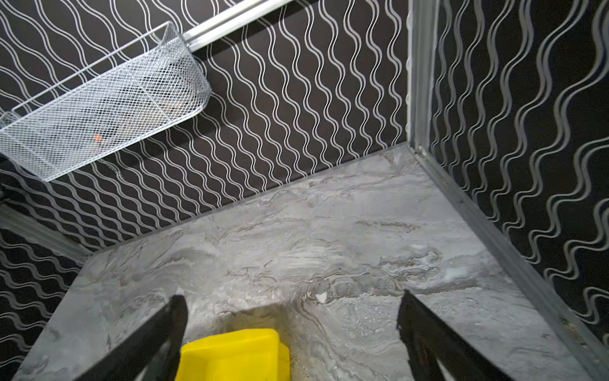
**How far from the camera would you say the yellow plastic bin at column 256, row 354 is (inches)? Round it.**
roughly 15 inches

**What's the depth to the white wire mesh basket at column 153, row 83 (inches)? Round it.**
roughly 14 inches

